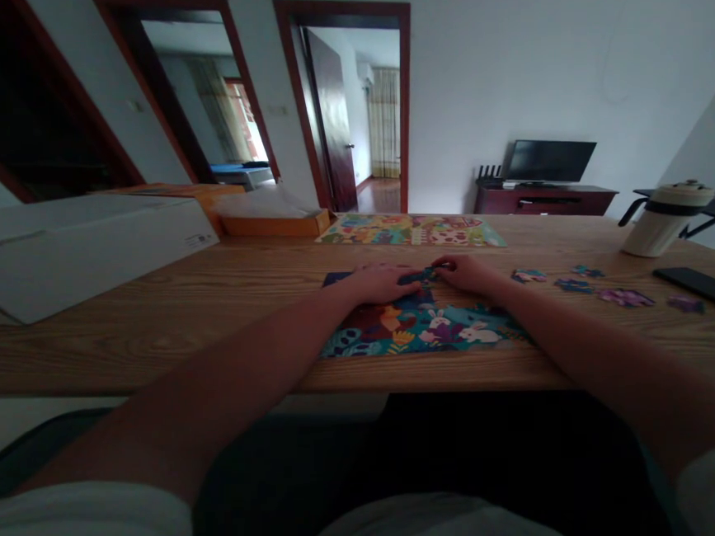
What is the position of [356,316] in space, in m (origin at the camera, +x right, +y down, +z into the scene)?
(0.000, 0.090, 0.369)

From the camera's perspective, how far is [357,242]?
0.648 m

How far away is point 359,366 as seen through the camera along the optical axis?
281 mm

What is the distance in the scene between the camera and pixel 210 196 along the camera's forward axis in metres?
0.692

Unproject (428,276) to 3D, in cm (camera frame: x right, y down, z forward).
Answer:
(12.6, 2.0, 45.5)

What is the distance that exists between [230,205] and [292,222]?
0.136 metres

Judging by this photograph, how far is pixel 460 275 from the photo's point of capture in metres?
0.382

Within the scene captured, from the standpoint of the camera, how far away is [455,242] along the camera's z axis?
0.609 metres

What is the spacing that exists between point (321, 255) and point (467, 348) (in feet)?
1.282

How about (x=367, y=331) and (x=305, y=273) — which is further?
(x=305, y=273)

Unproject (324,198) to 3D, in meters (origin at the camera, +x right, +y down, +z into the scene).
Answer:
(-0.320, -0.958, 2.917)

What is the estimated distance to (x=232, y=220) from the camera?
68.8cm

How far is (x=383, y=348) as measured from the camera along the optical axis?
0.308 m

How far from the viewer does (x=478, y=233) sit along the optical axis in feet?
2.173

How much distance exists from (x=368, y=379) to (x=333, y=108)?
3.390 metres

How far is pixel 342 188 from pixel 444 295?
10.459 feet

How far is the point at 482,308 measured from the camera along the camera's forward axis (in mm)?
355

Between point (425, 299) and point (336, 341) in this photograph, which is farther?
point (425, 299)

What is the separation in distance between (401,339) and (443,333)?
56 mm

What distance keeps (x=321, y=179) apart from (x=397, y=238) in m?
2.379
